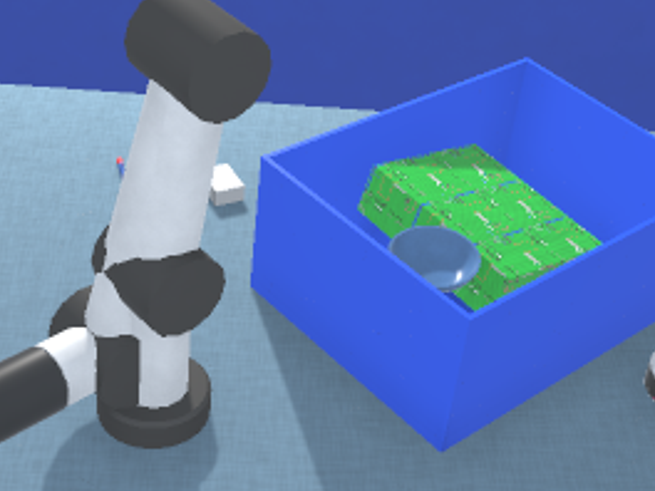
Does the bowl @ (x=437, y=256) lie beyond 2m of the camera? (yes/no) No
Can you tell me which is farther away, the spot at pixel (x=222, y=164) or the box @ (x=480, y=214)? Given the spot at pixel (x=222, y=164) and the box @ (x=480, y=214), the farther one from the lens is the spot at pixel (x=222, y=164).
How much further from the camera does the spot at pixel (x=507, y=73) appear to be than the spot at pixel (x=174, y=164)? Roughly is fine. Behind the spot at pixel (x=174, y=164), at a greater camera distance, sits the spot at pixel (x=507, y=73), by 0.5m.
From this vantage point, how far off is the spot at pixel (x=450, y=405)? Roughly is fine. Measured from the camera, the spot at pixel (x=450, y=405) is 1.2m away.
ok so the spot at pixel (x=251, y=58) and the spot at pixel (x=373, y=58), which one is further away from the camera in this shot Of the spot at pixel (x=251, y=58) and the spot at pixel (x=373, y=58), the one with the larger depth is the spot at pixel (x=373, y=58).
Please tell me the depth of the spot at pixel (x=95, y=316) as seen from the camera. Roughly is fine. The z-distance from the camera to the spot at pixel (x=95, y=316) is 1.2m.
